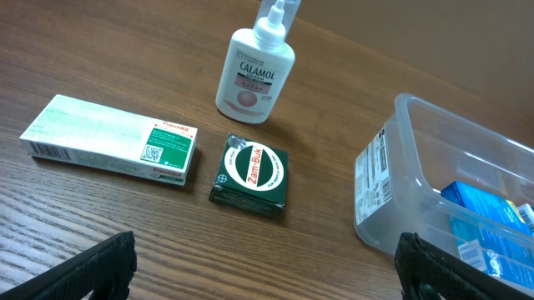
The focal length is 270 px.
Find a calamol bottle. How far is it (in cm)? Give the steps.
Position in the image: (260, 57)
Endpoints: (227, 51), (290, 68)
Span in the image = sqrt((290 - 227)^2 + (68 - 51)^2) = 65 px
Real span: about 6.1 cm
Depth = focal length * real span / span in the image = 270 * 6.1 / 65 = 25.3 cm
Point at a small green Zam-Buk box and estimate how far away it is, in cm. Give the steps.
Position in the image: (251, 179)
Endpoints: (218, 166), (285, 187)
Span in the image = sqrt((285 - 218)^2 + (187 - 166)^2) = 70 px
Real span: about 6.1 cm
Depth = focal length * real span / span in the image = 270 * 6.1 / 70 = 23.5 cm
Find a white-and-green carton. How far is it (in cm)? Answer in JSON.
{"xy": [86, 133], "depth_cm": 20.8}
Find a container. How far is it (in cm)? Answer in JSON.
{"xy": [435, 149], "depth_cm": 30.5}
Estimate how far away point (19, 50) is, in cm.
27.1
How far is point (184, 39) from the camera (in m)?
0.377
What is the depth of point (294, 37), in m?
0.489
